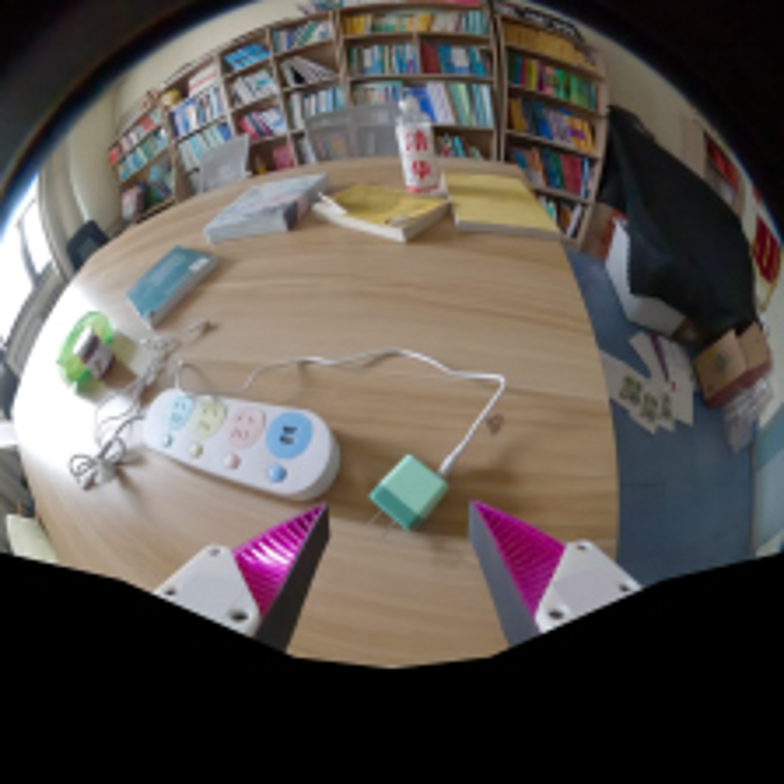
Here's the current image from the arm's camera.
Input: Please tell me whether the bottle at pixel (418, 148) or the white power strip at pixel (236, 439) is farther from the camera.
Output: the bottle
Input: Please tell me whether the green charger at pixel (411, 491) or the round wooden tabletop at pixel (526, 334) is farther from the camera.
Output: the round wooden tabletop
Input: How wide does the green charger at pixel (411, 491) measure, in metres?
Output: 0.039 m
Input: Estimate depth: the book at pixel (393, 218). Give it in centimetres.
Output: 40.5 cm
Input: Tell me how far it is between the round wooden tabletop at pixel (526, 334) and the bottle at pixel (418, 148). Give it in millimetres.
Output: 365 mm
